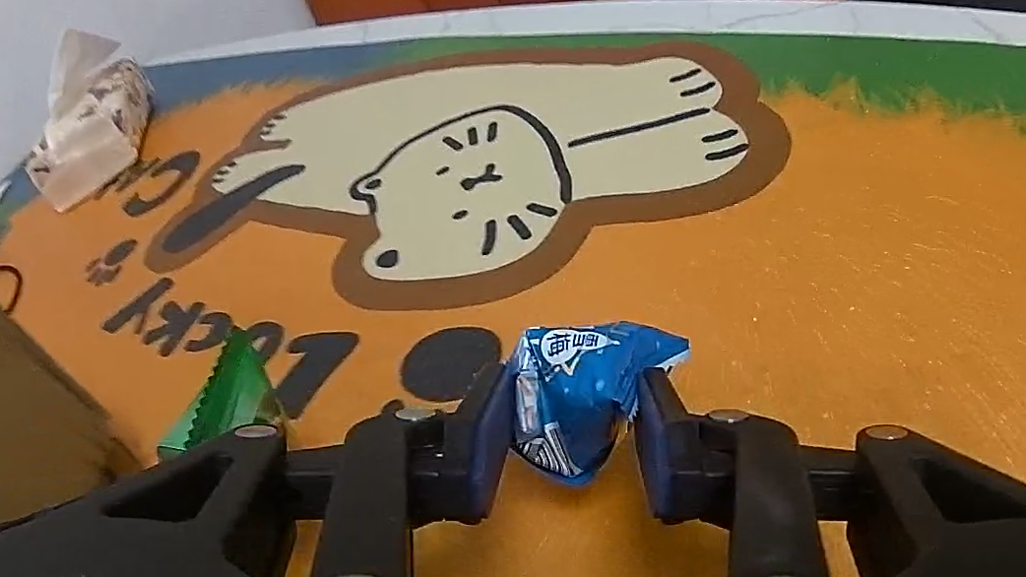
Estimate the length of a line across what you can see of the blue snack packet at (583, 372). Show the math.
Physical size ≈ 3.3 cm
Opposite edges: (519, 455), (623, 322)
Apparent size = √((623 − 519)² + (455 − 322)²) = 169 px
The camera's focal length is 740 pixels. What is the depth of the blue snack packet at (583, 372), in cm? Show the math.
Distance from the camera = focal length × physical size ÷ apparent size = 740 × 3.3 ÷ 169 = 14.4 cm
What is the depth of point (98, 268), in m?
0.380
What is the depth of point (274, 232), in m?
0.338
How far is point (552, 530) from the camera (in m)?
0.179
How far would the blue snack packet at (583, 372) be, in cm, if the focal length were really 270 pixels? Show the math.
Distance from the camera = focal length × physical size ÷ apparent size = 270 × 3.3 ÷ 169 = 5.3 cm
